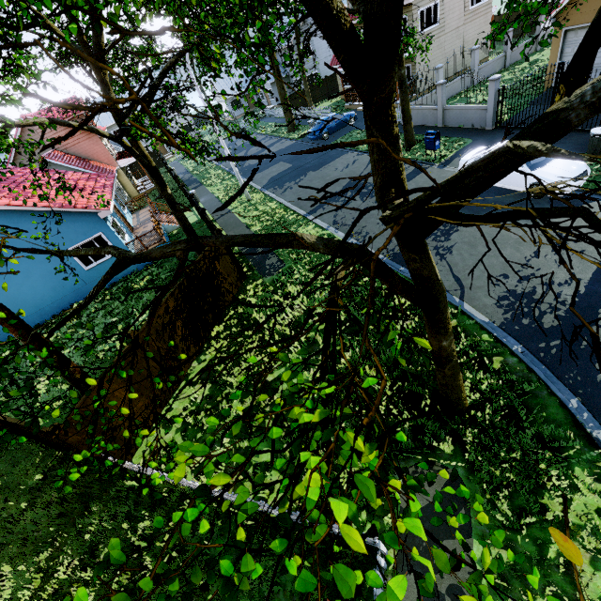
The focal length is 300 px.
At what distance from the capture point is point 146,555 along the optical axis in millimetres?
6477

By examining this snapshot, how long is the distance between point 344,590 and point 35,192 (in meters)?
10.9

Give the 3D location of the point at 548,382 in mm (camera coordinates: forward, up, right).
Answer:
(6742, -1844, 5573)

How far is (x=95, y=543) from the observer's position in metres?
7.06

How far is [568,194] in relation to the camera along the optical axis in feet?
5.40

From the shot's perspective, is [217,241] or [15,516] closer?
[217,241]

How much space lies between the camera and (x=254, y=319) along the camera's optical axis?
37.9ft

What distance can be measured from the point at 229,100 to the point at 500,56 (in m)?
39.4

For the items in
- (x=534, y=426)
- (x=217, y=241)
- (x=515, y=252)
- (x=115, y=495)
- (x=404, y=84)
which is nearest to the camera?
(x=217, y=241)

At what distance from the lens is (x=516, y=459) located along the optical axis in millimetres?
5969

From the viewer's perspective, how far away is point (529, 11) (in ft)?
15.2

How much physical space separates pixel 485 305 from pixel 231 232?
13984 millimetres

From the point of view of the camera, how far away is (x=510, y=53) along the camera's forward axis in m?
22.8

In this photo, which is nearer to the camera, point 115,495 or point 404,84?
point 115,495

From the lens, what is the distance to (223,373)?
992 cm

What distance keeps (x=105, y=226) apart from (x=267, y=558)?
16982mm

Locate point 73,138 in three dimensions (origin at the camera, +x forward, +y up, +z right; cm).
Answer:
(2733, 1473, -2062)

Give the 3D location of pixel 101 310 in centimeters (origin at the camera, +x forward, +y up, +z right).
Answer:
(1597, -52, -1055)

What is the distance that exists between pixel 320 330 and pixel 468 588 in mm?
7925

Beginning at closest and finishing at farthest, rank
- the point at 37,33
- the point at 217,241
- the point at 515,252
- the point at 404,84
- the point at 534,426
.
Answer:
the point at 217,241 → the point at 534,426 → the point at 515,252 → the point at 404,84 → the point at 37,33

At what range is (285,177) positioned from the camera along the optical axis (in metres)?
22.5

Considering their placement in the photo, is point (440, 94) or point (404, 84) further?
point (440, 94)

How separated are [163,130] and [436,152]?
19569 mm
